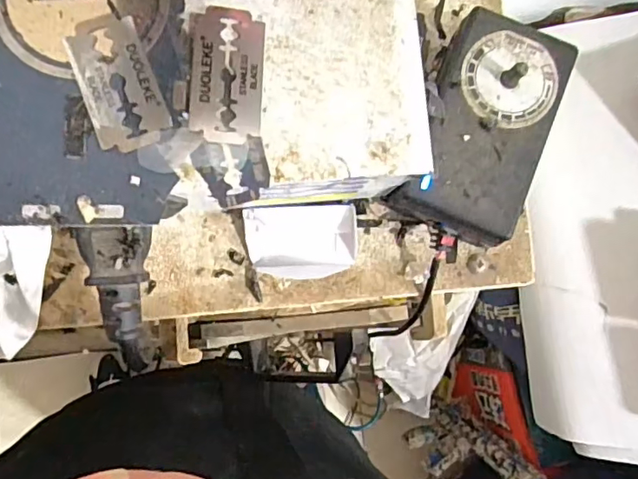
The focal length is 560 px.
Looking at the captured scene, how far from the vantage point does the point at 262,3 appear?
0.176 metres

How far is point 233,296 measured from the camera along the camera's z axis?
243mm

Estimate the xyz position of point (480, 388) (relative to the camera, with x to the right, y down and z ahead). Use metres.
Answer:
(0.307, 0.283, 1.069)

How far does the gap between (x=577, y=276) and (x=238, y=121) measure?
695 millimetres

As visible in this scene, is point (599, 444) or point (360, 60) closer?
point (360, 60)

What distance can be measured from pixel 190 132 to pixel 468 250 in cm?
14.5

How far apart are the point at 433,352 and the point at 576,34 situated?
501 millimetres

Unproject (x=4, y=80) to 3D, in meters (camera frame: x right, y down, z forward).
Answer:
(-0.094, -0.047, 0.163)

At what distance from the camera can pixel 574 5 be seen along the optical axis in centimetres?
76.4

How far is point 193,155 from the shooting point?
0.168 meters

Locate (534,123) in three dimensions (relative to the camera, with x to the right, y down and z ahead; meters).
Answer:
(0.088, -0.047, 0.229)

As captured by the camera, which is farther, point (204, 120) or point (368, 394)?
point (368, 394)

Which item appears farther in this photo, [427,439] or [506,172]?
[427,439]

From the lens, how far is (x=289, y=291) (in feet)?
0.806

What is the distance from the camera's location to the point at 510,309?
851 mm

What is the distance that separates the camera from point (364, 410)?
4.125ft

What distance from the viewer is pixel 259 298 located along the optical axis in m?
0.243

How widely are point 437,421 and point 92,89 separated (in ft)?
3.590

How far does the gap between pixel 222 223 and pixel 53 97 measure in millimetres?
96

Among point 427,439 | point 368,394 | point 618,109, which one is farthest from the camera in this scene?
point 368,394

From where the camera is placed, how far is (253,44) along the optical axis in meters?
0.174

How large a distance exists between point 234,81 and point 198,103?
0.013 metres

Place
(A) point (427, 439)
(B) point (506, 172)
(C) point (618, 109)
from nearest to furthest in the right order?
1. (B) point (506, 172)
2. (C) point (618, 109)
3. (A) point (427, 439)
